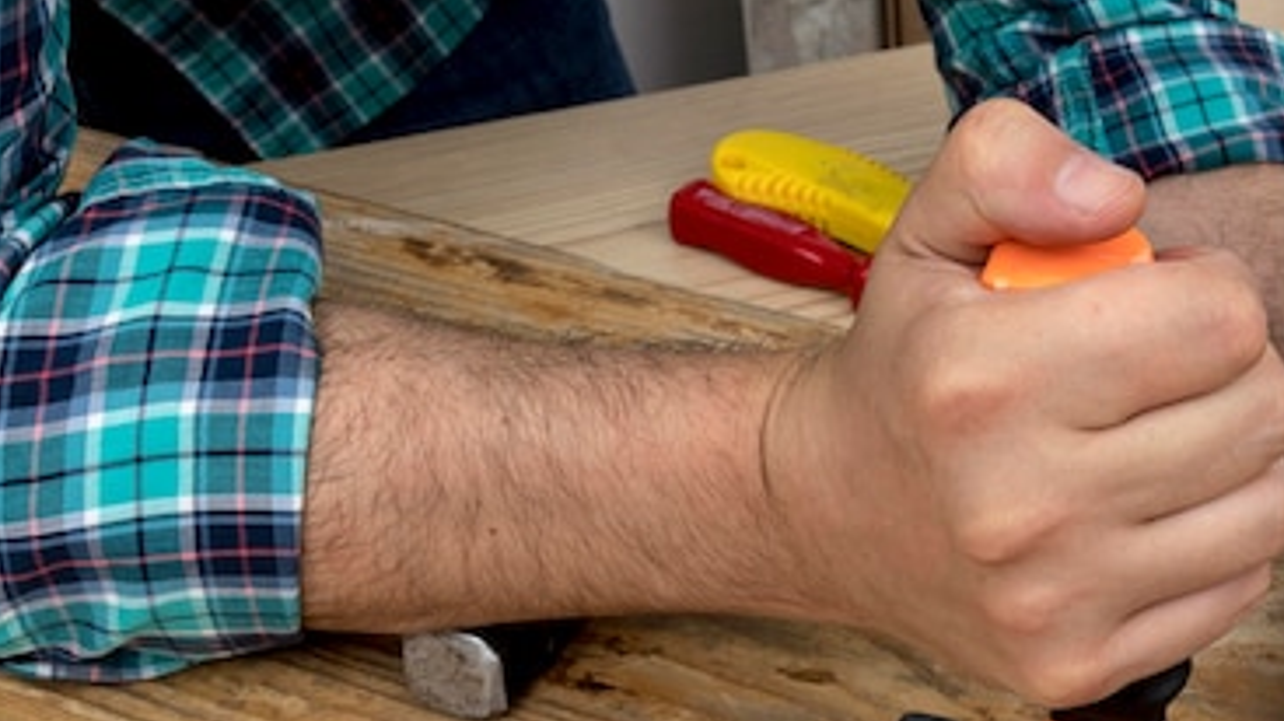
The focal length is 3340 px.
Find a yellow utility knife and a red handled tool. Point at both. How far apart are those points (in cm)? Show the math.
Yellow utility knife: pixel (809, 183), depth: about 129.8 cm
Red handled tool: pixel (764, 239), depth: about 128.6 cm
Gap across the image: about 2.9 cm
Depth gap = 129.8 - 128.6 = 1.2 cm
Distance = sqrt(gap across the image^2 + depth gap^2) = sqrt(2.9^2 + 1.2^2) = 3.1 cm
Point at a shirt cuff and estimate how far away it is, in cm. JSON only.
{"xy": [141, 428], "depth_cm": 103.2}
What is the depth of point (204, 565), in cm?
104.2
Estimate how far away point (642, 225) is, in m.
1.326
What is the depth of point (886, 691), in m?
1.088
